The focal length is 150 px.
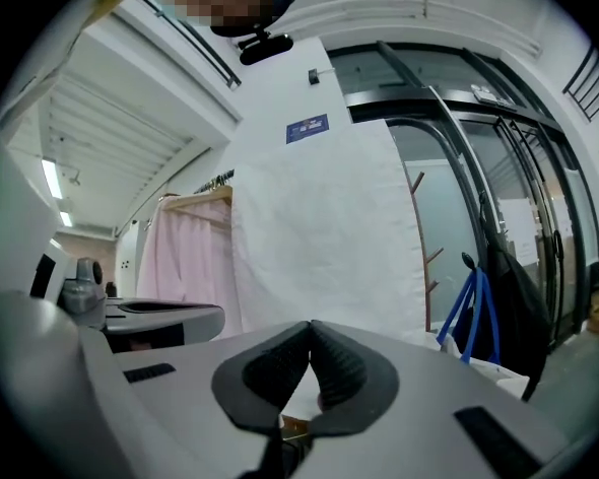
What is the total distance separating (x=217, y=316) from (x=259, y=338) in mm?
70

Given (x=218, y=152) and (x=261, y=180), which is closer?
(x=261, y=180)

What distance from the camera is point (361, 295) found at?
0.322 m

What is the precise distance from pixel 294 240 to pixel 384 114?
5.265ft

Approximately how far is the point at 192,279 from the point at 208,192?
276mm

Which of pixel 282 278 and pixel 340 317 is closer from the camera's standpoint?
pixel 340 317

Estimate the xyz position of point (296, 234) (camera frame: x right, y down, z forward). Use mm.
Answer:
(-7, -12, 397)

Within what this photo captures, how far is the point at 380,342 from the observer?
67mm

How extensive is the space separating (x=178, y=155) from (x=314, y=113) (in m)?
1.806

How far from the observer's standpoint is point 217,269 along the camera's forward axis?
0.427m

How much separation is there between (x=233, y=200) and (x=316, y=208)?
306 millimetres

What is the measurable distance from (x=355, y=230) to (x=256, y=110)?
1.627 metres

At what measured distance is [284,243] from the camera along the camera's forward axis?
0.411m

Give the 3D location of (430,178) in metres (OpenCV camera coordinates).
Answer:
(0.988, -0.482, 0.894)

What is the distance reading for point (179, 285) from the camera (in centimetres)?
30.5

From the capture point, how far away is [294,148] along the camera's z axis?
0.437 metres

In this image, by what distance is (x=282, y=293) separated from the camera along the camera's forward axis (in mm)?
397

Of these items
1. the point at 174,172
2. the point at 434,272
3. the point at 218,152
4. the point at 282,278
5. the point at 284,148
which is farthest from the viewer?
the point at 174,172

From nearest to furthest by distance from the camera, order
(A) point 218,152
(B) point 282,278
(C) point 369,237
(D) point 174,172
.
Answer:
1. (C) point 369,237
2. (B) point 282,278
3. (A) point 218,152
4. (D) point 174,172

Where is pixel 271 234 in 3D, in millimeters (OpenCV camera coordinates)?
(-79, -13, 429)

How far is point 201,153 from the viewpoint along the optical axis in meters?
1.457

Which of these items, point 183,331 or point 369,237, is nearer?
point 183,331

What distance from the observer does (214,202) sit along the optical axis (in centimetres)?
46.2
